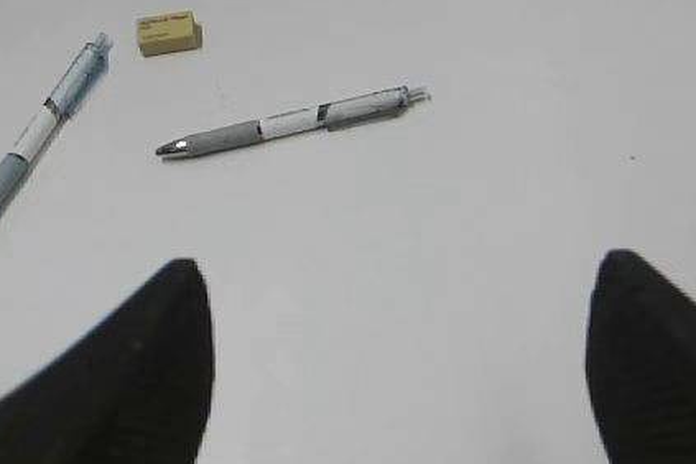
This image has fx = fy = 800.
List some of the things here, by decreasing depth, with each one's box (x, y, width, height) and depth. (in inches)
1. small yellow box: [137, 12, 64, 46], 18.2 in
2. gray pen: [156, 86, 273, 72], 17.0 in

